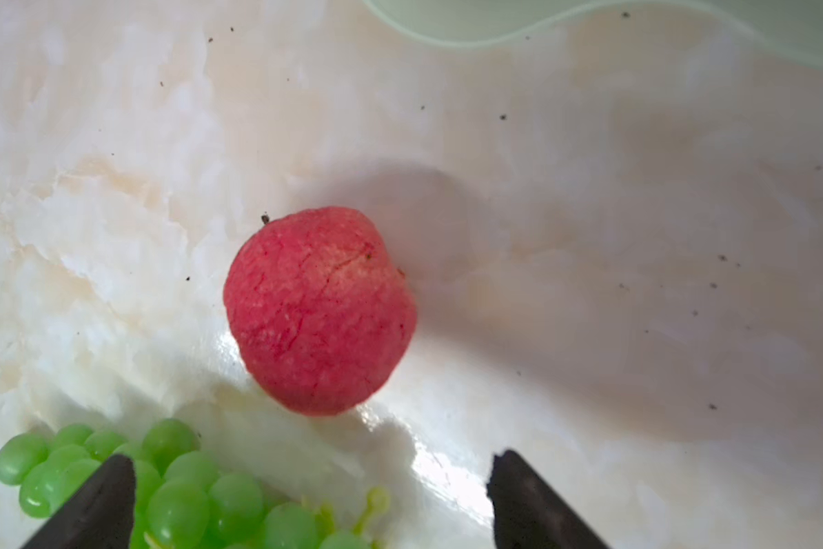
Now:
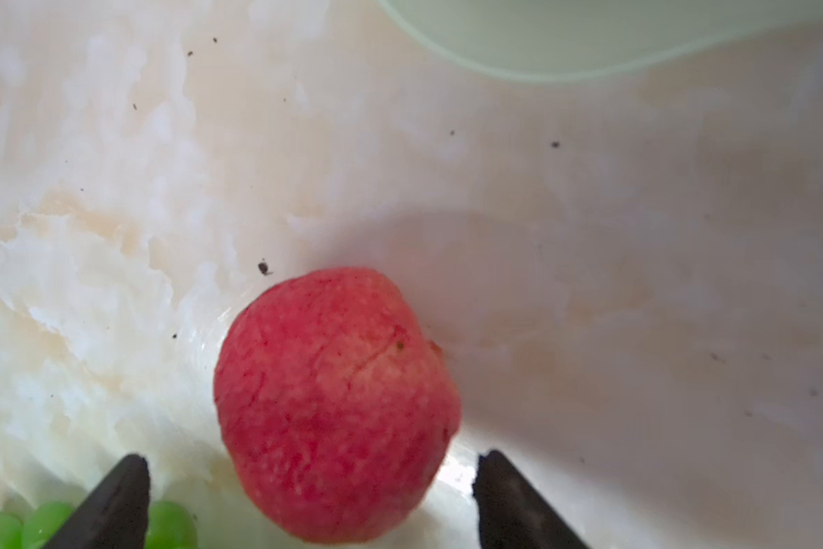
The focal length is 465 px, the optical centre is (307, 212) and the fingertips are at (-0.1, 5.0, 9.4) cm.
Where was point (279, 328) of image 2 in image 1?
[276, 243]
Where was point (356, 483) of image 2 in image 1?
[331, 351]
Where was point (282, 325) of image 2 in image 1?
[279, 240]
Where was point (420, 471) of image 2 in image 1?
[381, 350]
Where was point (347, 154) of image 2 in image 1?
[337, 124]
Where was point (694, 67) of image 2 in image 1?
[608, 53]
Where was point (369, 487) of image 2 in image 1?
[340, 356]
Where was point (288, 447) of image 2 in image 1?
[280, 323]
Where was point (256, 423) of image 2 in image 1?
[256, 307]
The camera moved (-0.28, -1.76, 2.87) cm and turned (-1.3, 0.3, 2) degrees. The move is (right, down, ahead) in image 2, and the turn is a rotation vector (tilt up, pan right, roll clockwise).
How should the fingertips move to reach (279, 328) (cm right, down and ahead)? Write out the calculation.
Match in image 1: (276, 243)
Lens distortion: small
Corrected for the turn = (276, 243) rotated by (1.3, -0.3, -2) degrees = (275, 234)
Parallax in y = 234 − 328 = -94 px
Pixels from centre = 234 − 212 = 22 px
Depth = (focal length × move down − pixels from centre × move ahead) ÷ parallax = (465 × (-1.76) − 22 × 2.87) ÷ (-94) = (-818.4 − 63.14) ÷ (-94) = -881.54 ÷ (-94) = 9.4 cm
Right of the camera = (x − centre x) × depth ÷ focal length = (279 − 307) × 9.4 ÷ 465 = -0.6 cm
Down from the camera = (y − centre y) × depth ÷ focal length = (328 − 212) × 9.4 ÷ 465 = 2.3 cm
Offset = (right, down, depth) − fingertips = (-0.6, 2.3, 9.4) − (-0.1, 5.0, 9.4) = (-0.5, -2.7, 0.0) cm
Between the fingers? no
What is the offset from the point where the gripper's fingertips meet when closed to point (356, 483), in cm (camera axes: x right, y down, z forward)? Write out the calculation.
Match in image 1: (331, 351)
Lens distortion: small
Corrected for the turn = (331, 351) rotated by (1.3, -0.3, -2) degrees = (333, 339)
Parallax in y = 339 − 483 = -144 px
Pixels from centre = 339 − 212 = 127 px
Depth = (focal length × move down − pixels from centre × move ahead) ÷ parallax = (465 × (-1.76) − 127 × 2.87) ÷ (-144) = (-818.4 − 364.49) ÷ (-144) = -1182.89 ÷ (-144) = 8.2 cm
Right of the camera ≈ 0.8 cm
Down from the camera ≈ 4.5 cm
Offset = (right, down, depth) − fingertips = (0.8, 4.5, 8.2) − (-0.1, 5.0, 9.4) = (0.9, -0.5, -1.2) cm
Between the fingers? maybe
